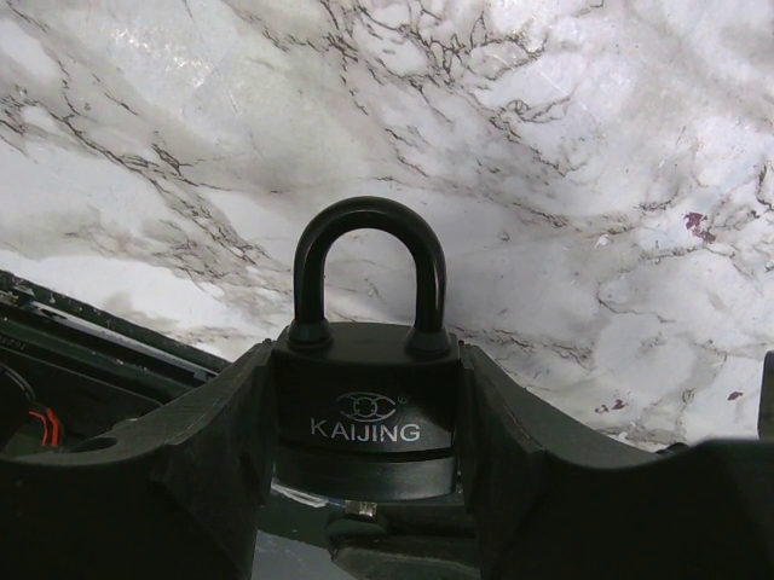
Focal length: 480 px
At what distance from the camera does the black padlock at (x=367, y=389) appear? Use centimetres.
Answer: 12.4 centimetres.
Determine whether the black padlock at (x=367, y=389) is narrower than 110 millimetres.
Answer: Yes.
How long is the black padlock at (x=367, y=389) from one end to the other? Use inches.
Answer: 3.2 inches.
